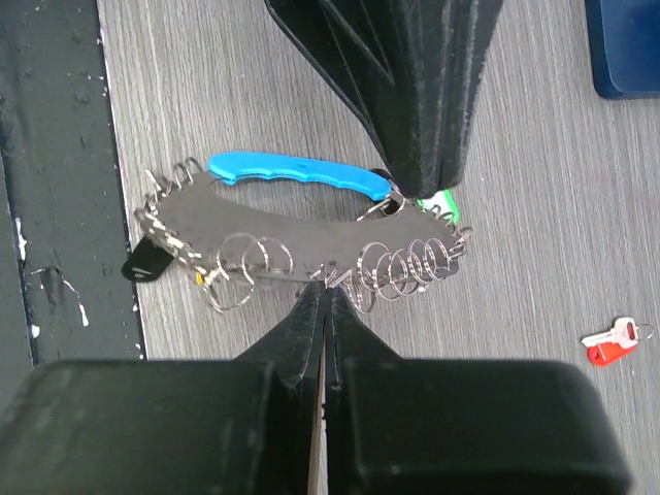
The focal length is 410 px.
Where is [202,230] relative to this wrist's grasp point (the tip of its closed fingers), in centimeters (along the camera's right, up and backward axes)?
(-5.5, 2.5, -3.1)

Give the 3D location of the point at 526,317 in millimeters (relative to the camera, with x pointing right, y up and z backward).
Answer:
(150, -54, -310)

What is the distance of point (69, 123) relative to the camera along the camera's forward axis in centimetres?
24.2

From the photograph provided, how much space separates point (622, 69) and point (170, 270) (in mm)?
379

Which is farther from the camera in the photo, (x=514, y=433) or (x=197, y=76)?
(x=197, y=76)

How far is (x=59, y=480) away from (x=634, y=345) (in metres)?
0.407

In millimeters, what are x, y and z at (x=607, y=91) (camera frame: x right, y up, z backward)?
(221, 125, -320)

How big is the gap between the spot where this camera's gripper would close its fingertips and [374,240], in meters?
0.055

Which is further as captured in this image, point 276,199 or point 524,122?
point 524,122

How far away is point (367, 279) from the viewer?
0.189 meters

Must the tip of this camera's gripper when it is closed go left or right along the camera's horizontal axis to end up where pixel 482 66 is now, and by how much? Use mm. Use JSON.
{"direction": "right", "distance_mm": 40}

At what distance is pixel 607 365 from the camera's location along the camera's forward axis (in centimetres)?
32.6

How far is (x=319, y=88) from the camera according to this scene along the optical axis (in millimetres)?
276

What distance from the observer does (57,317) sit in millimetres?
240

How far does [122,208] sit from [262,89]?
118mm

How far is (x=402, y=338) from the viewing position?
0.288 meters

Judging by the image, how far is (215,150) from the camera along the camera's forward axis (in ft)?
0.856

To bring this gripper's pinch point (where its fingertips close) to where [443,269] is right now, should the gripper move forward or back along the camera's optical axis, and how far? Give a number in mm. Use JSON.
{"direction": "forward", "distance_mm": 55}

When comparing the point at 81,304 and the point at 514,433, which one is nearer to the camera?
the point at 514,433

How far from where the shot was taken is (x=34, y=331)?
0.237m

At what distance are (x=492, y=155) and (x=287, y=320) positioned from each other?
0.839 ft

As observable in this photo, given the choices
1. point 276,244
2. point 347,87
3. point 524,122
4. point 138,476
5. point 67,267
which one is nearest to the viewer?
point 138,476

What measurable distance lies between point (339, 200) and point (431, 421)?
0.251m

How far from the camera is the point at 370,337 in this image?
0.094m

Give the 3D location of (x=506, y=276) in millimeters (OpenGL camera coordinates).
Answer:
(134, -23, -307)

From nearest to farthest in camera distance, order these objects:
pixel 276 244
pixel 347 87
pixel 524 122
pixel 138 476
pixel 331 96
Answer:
pixel 138 476
pixel 347 87
pixel 276 244
pixel 331 96
pixel 524 122
